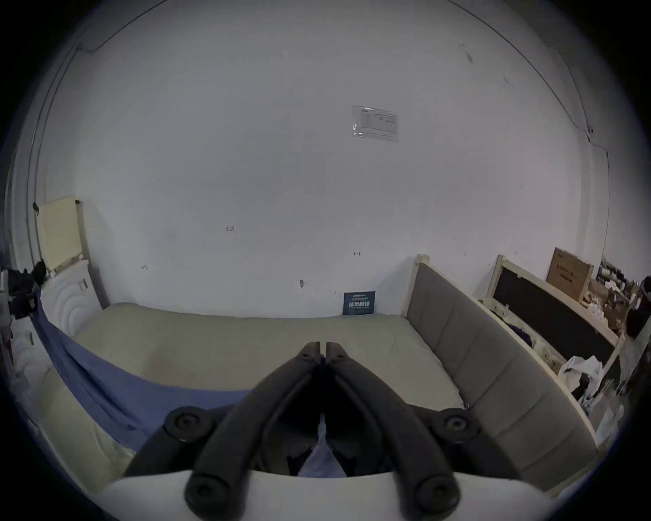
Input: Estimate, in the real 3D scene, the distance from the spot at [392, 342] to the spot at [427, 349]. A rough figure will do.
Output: Approx. 16 cm
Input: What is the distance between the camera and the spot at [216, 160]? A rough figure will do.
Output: Approx. 70 cm
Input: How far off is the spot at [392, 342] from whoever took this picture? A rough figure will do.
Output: Approx. 78 cm
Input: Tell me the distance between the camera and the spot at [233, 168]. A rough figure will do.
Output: Approx. 73 cm
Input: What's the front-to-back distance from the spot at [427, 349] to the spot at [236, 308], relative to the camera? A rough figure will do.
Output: Approx. 26 cm
